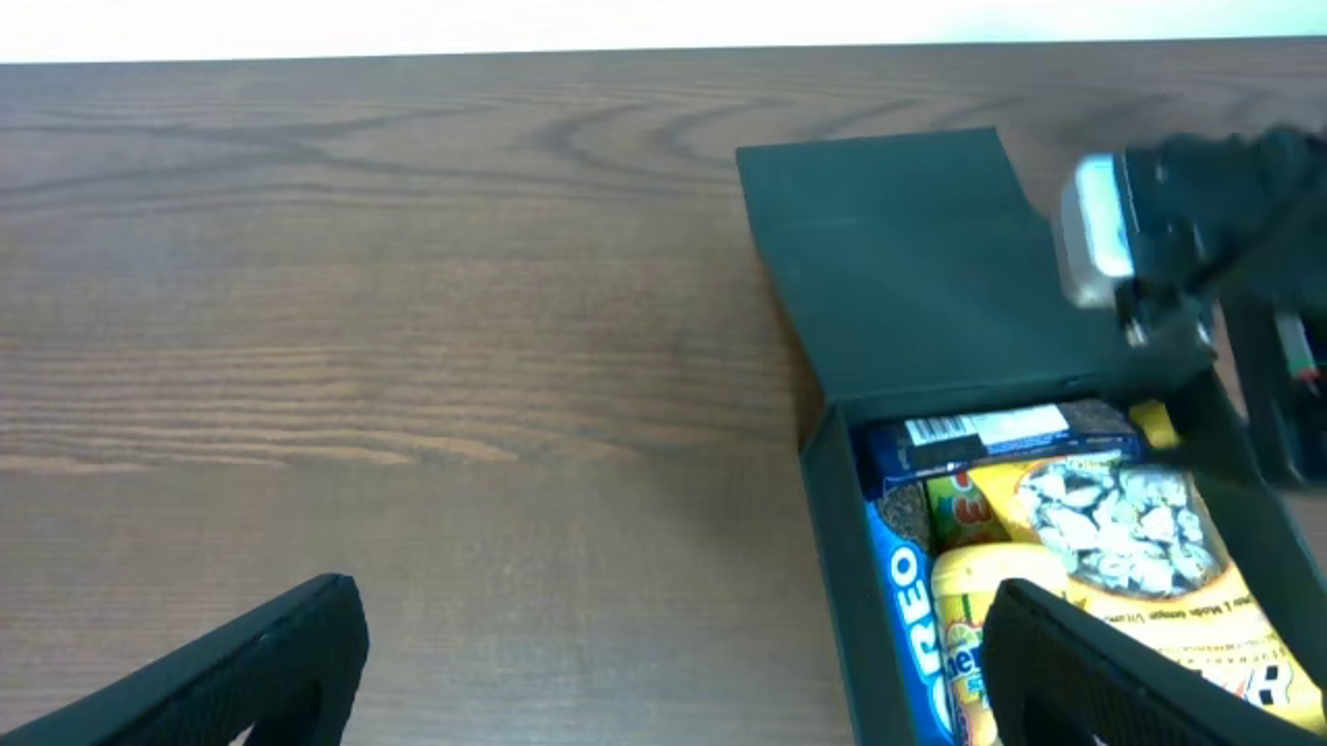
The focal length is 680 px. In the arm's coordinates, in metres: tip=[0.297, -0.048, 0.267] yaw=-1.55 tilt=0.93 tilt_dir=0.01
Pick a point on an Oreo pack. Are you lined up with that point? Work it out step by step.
Oreo pack: pixel (907, 604)
Where the gripper would land if lowered vertically: (656, 690)
Error right in the image ≈ 0.118 m
Error up in the image ≈ 0.037 m
Image right, in the arm's axes = (cos(yaw), sin(yaw)) = (cos(-1.55), sin(-1.55)) = (0.021, -1.000)
Image up, in the arm's axes = (-sin(yaw), cos(yaw)) = (1.000, 0.021)
Move = error right * image right + error up * image up = 0.118 * (0.021, -1.000) + 0.037 * (1.000, 0.021) = (0.039, -0.117) m
Target = tip + move = (0.297, -0.048) + (0.039, -0.117) = (0.336, -0.165) m
Length of the move = sqrt(0.039^2 + (-0.117)^2) = 0.123 m
Lined up (within 0.02 m)? 0.123 >= 0.02, so no
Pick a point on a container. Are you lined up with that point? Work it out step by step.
Container: pixel (830, 521)
Where the gripper would land if lowered vertically: (656, 690)
Error right in the image ≈ 0.091 m
Error up in the image ≈ 0.081 m
Image right, in the arm's axes = (cos(yaw), sin(yaw)) = (cos(-1.55), sin(-1.55)) = (0.021, -1.000)
Image up, in the arm's axes = (-sin(yaw), cos(yaw)) = (1.000, 0.021)
Move = error right * image right + error up * image up = 0.091 * (0.021, -1.000) + 0.081 * (1.000, 0.021) = (0.083, -0.089) m
Target = tip + move = (0.297, -0.048) + (0.083, -0.089) = (0.380, -0.137) m
Length of the move = sqrt(0.083^2 + (-0.089)^2) = 0.122 m
Lined up (within 0.02 m)? 0.122 >= 0.02, so no
